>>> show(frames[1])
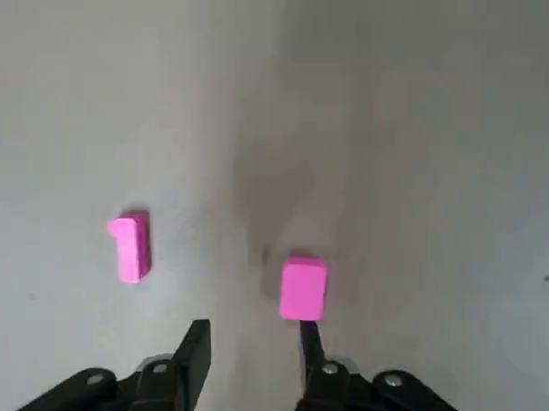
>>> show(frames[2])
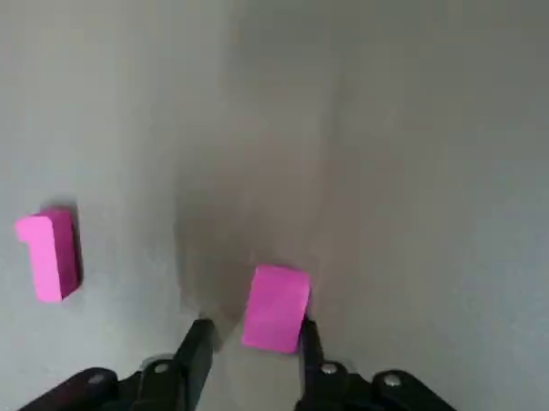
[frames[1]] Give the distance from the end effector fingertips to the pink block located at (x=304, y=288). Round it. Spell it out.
five centimetres
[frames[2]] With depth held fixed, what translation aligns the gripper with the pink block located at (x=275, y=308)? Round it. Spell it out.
right: one centimetre, then up: two centimetres
